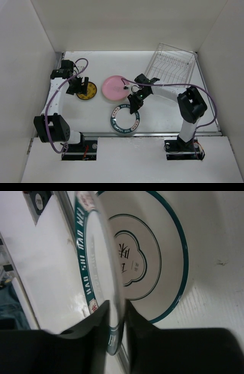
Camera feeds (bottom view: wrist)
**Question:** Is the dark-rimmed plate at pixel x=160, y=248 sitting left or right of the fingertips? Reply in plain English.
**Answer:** To reach the dark-rimmed plate at pixel x=160, y=248, the hand has to go right.

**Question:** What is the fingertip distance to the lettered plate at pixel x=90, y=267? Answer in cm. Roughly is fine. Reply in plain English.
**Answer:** The gap from the gripper tips to the lettered plate at pixel x=90, y=267 is around 11 cm.

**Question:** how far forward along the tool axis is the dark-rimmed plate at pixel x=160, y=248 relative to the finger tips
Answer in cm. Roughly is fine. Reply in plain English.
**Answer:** The dark-rimmed plate at pixel x=160, y=248 lies ahead of the gripper tips, along the gripper axis, by 6 cm.

